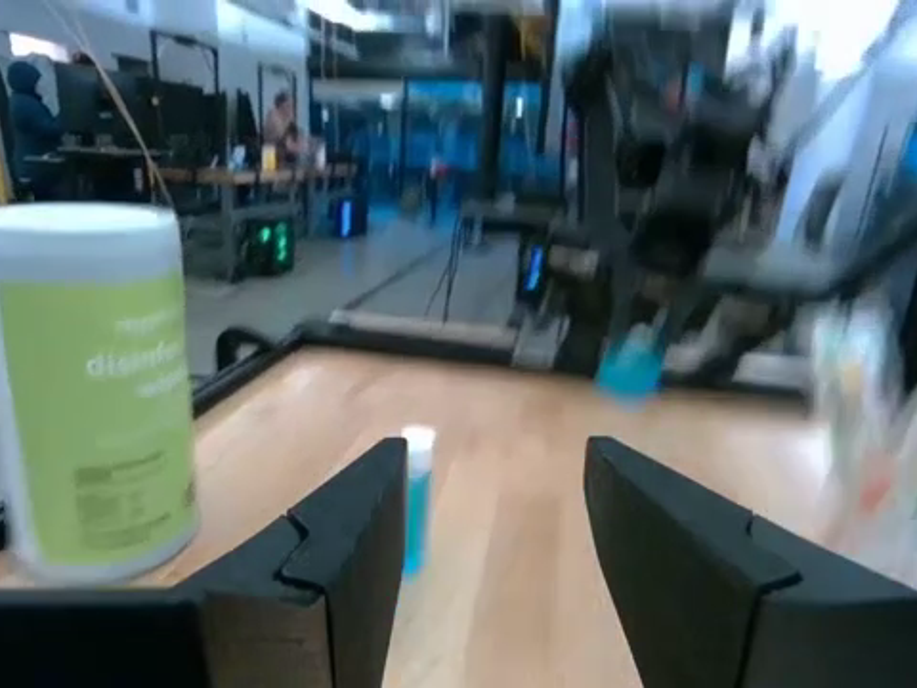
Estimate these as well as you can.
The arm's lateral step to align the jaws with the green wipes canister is 7.9 inches left.
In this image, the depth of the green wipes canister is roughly 13.2 inches.
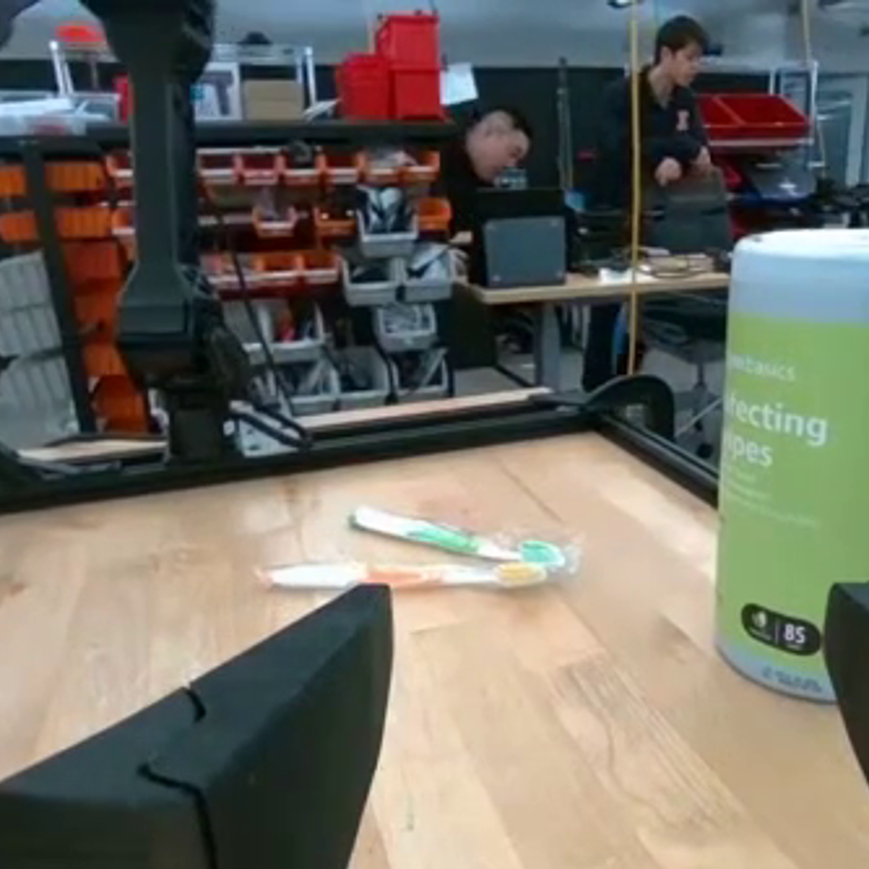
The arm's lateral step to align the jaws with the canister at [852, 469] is 5.1 inches right.
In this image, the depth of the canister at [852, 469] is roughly 14.2 inches.
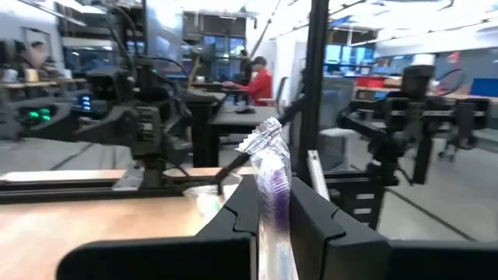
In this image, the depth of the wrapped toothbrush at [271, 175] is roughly 4.1 inches.
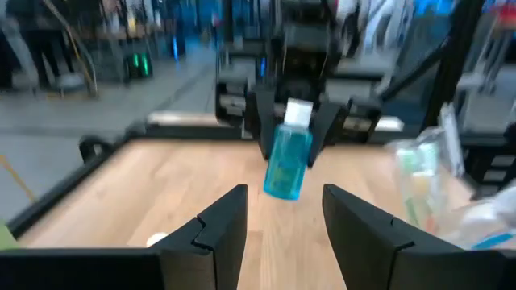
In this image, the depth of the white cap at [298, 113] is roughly 9.1 inches.
